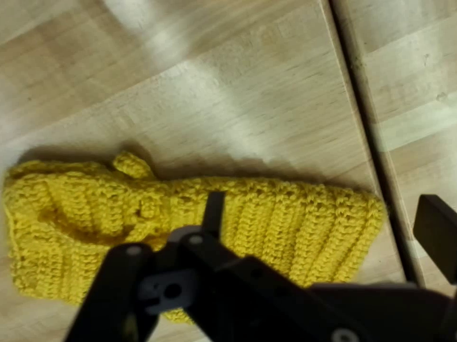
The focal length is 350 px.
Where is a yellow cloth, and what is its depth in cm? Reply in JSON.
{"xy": [268, 228], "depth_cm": 27.3}
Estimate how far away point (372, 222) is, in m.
0.269
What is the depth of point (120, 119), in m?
0.232
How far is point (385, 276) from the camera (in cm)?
34.3
